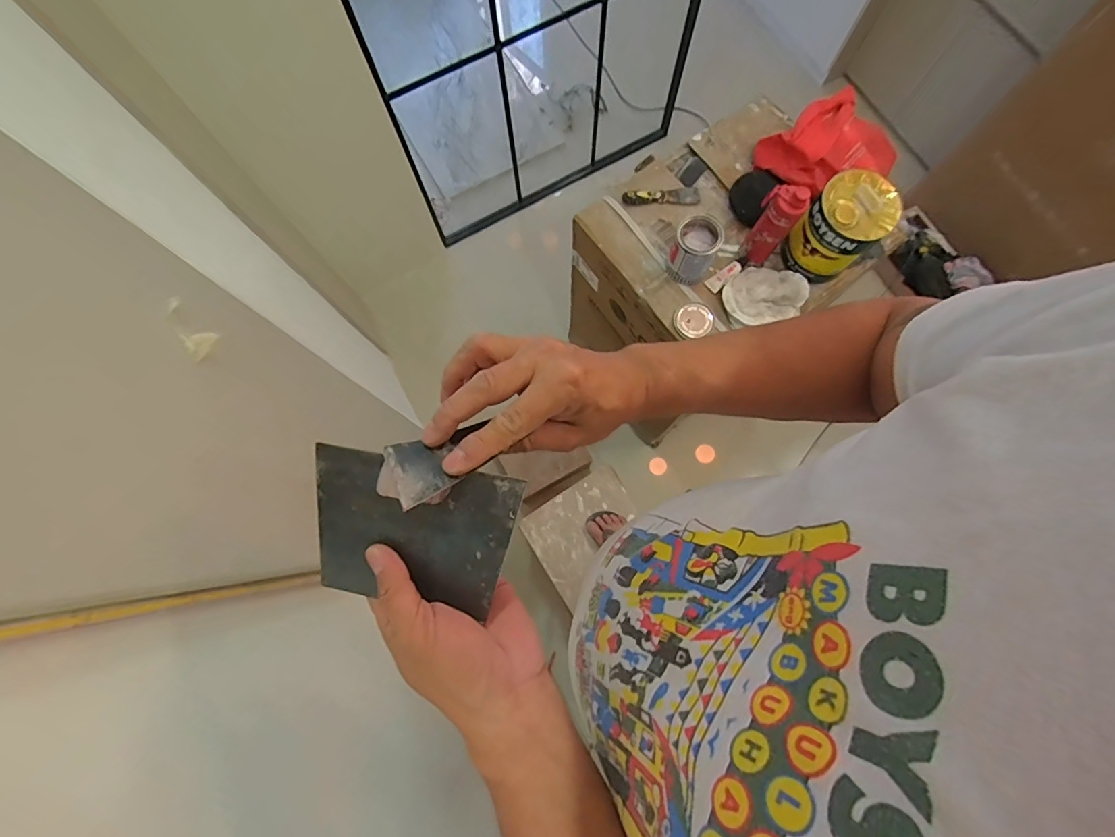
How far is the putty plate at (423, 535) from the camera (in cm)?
30.8
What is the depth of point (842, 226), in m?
0.971
